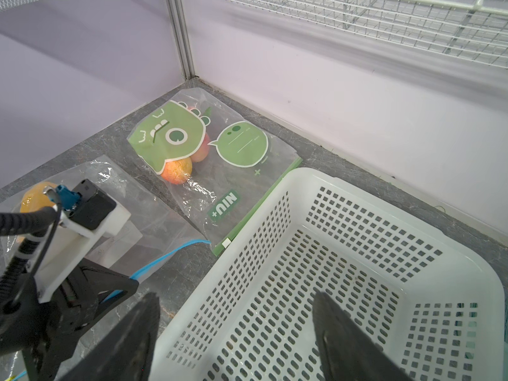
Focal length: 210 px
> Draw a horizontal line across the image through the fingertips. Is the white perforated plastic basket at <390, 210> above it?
yes
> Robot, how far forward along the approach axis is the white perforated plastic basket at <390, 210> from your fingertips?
~7.2 in
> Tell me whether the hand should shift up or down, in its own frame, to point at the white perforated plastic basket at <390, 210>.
down
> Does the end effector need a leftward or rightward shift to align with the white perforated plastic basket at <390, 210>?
right
